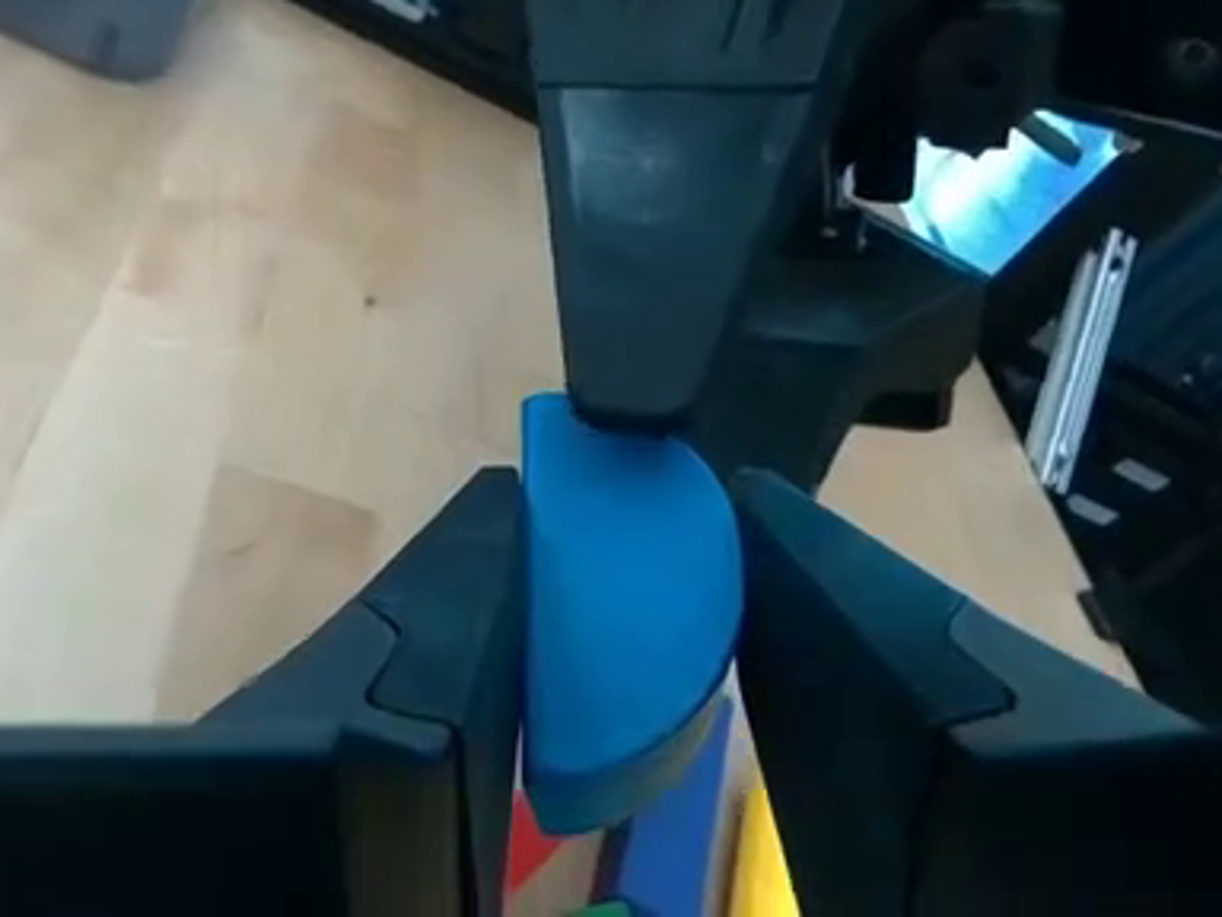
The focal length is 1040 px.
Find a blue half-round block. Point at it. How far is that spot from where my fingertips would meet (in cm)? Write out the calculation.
Where the fingertips would meet: at (616, 535), depth ≈ 11.0 cm
Blue half-round block: at (634, 587), depth ≈ 9.2 cm
Forward = object depth - fingertip depth = 9.2 - 11.0 = -1.8 cm
Right of the fingertips ≈ 0.0 cm
Down from the fingertips ≈ 0.2 cm
Distance = sqrt(forward^2 + right^2 + down^2) = sqrt((-1.8)^2 + 0.0^2 + 0.2^2) = 1.8 cm
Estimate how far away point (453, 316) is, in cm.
39.1
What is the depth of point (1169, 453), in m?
0.70
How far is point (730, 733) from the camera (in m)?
0.31
